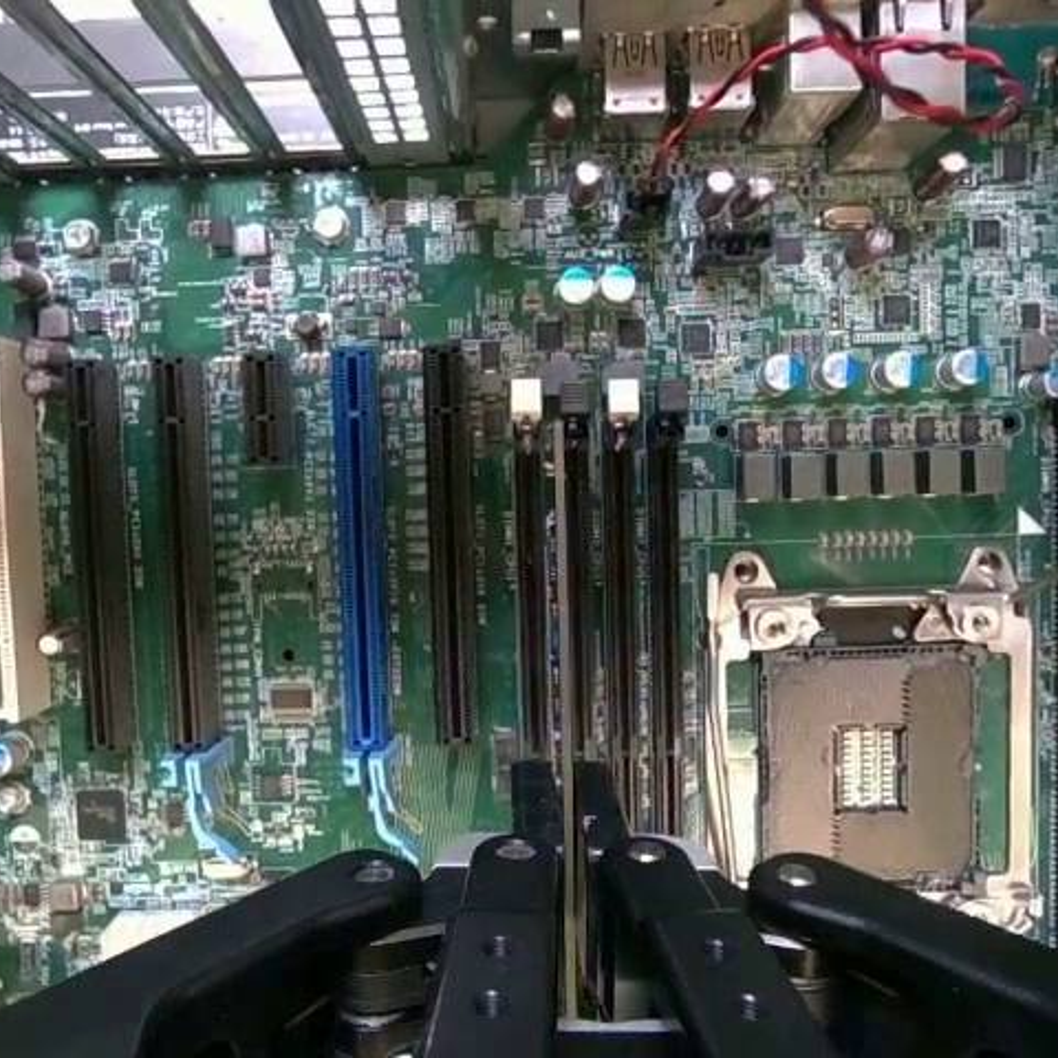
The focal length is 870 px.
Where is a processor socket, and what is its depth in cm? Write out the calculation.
Pixel: (882, 748)
Endpoints: (704, 735), (1034, 735)
Span in pixels = 1034 - 704 = 330 px
Physical span ≈ 7.8 cm
Depth = focal length × physical span / span in pixels = 870 × 7.8 / 330 = 20.6 cm
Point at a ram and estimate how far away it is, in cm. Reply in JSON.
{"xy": [563, 629], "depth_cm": 19.4}
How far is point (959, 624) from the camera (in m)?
0.196
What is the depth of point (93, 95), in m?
0.165
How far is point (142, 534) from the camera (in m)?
0.203
